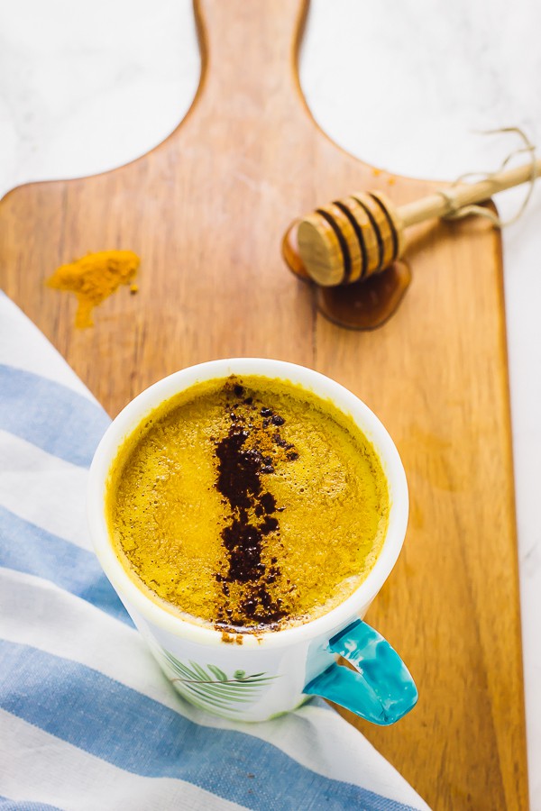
depth of the blue mug handle at (369, 678) ~13.5 in
From this vantage point, how far off is the white mug at (285, 650)? ~13.3 in
quick q: the surface at (368, 437) under 24 in from the cam? True or false? true
Report the depth value at the mug rim at (268, 371). ~14.8 in
How far is the turmeric powder pile at (95, 279) from me, looking through this camera? ~18.5 in
Would you say the surface at (426, 85) sits under 11 in away from the camera? True or false? false
